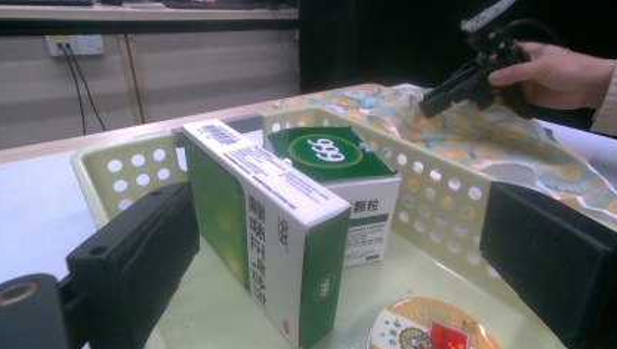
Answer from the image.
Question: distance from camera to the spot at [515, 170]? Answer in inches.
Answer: 15.3 inches

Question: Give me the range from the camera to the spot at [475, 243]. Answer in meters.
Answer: 0.226 meters

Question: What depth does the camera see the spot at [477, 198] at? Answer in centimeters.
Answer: 21.8 centimeters

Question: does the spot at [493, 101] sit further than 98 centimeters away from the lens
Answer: nope

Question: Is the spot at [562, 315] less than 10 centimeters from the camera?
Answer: yep

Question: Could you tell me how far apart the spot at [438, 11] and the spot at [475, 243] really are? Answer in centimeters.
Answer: 102.9 centimeters

